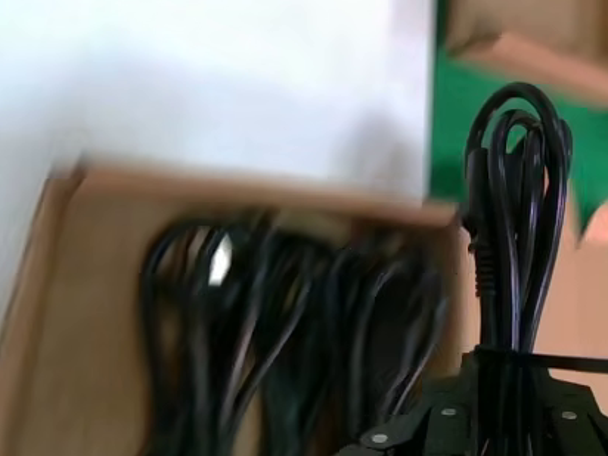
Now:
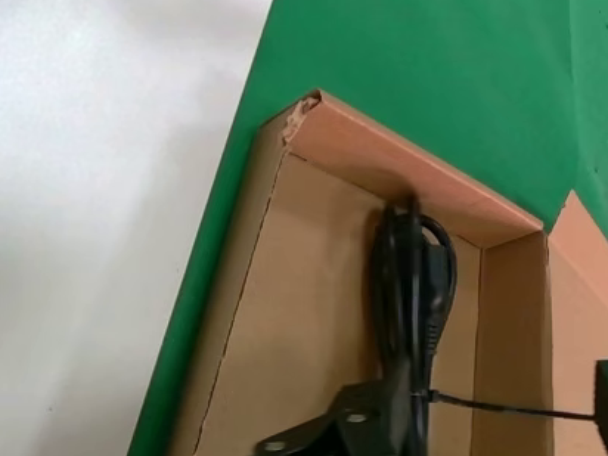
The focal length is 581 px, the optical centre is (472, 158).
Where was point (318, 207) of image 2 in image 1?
out of view
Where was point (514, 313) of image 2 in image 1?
out of view
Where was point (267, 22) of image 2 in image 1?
out of view
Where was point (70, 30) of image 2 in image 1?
out of view
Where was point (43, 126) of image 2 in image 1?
out of view
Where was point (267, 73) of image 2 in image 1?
out of view
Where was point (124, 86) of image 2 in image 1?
out of view
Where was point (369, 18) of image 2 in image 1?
out of view
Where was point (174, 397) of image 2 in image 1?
out of view
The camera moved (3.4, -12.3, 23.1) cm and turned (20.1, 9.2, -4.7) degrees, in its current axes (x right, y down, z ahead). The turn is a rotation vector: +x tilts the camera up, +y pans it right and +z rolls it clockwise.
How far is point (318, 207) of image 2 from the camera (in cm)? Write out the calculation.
Same point in image 1: out of view, so can't triangulate
Depth by eye ≈ 29.4 cm
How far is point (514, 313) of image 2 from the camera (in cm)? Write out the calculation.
Same point in image 1: out of view, so can't triangulate
Depth by eye ≈ 34.9 cm
